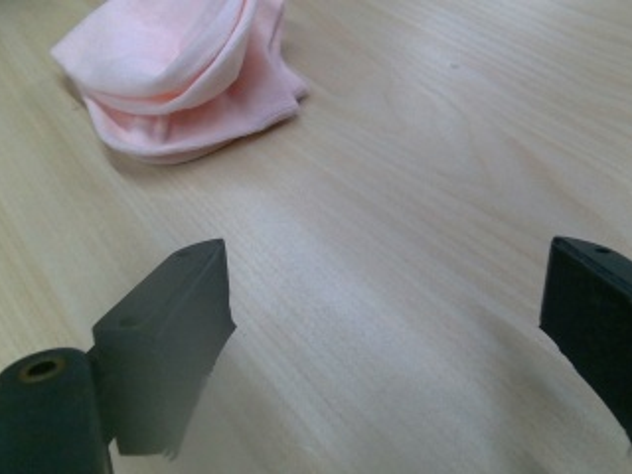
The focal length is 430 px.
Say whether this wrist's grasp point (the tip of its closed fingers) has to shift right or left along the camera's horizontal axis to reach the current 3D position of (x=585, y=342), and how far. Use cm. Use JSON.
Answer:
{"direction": "right", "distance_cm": 3.4}

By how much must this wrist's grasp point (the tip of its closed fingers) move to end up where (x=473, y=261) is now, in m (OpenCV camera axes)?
(0.030, 0.001, 0.016)

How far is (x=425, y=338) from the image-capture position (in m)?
0.116

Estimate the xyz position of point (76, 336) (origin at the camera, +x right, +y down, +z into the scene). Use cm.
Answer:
(-6.9, 2.9, 13.0)

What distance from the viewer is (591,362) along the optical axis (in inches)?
3.02

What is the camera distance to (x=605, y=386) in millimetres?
74

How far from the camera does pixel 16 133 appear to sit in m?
0.185

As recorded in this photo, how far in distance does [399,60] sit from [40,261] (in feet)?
0.519

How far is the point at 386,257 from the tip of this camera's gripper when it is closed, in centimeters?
2.1

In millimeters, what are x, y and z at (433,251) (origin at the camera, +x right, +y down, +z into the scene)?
(37, 5, 131)

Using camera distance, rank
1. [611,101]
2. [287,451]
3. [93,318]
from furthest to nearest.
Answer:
[611,101]
[93,318]
[287,451]

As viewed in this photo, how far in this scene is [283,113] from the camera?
0.546ft

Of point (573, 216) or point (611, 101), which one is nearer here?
point (573, 216)

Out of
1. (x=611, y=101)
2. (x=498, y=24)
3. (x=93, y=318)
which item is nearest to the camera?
(x=93, y=318)

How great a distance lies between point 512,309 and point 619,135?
0.086m

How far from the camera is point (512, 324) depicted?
4.55 inches

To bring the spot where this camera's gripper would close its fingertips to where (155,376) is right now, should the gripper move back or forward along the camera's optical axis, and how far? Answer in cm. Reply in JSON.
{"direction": "back", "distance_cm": 4.9}

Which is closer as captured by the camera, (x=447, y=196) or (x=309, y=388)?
(x=309, y=388)

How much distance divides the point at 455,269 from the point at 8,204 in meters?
0.158

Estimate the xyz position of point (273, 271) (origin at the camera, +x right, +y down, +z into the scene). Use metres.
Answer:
(-0.013, 0.011, 0.134)

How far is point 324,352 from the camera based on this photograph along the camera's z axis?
11.8 cm

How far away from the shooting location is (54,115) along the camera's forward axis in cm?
18.9

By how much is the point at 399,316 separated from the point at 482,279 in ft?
0.091

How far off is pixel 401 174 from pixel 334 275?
0.149ft

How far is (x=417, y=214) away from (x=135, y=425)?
0.103 m

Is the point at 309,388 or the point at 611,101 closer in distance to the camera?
the point at 309,388

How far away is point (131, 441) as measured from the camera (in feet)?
0.208
